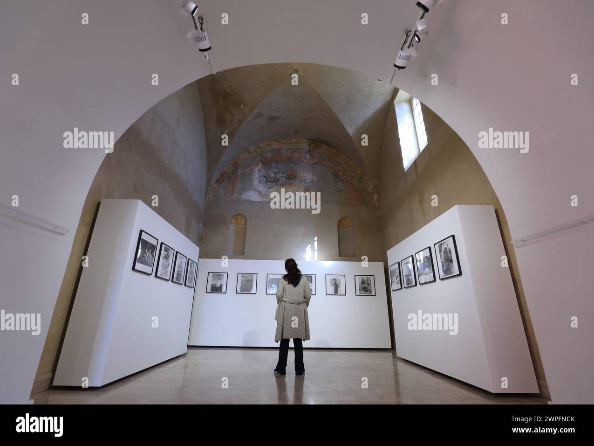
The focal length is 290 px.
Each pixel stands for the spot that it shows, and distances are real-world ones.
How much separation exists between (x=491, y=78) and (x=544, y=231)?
1583 mm

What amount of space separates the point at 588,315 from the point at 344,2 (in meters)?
3.59

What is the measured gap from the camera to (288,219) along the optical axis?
1309 cm

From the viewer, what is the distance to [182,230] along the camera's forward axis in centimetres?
1017

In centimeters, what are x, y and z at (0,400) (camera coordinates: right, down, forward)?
(-262, 157, 257)

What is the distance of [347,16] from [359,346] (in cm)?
1006

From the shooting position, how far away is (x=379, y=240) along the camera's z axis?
12.8 meters

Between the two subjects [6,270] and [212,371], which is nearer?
[6,270]

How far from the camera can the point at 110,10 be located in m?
2.66

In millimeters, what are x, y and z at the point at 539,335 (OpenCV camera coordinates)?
(2498, 1162, 3041)

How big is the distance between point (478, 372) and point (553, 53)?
433 cm

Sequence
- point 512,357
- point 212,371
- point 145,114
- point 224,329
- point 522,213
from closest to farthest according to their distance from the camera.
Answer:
point 522,213, point 512,357, point 212,371, point 145,114, point 224,329

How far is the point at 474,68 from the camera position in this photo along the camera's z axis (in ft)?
9.86

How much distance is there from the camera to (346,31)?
322 cm

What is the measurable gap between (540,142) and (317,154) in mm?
11982

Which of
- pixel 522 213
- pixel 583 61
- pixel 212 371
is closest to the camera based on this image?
pixel 583 61

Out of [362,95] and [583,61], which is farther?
[362,95]

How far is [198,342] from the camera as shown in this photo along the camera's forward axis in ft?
33.9

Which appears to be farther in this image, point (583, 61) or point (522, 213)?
point (522, 213)

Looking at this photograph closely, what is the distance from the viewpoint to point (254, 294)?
35.9 feet

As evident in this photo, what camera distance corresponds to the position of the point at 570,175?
8.19ft

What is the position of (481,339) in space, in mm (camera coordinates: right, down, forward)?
(2849, 1810, 4560)
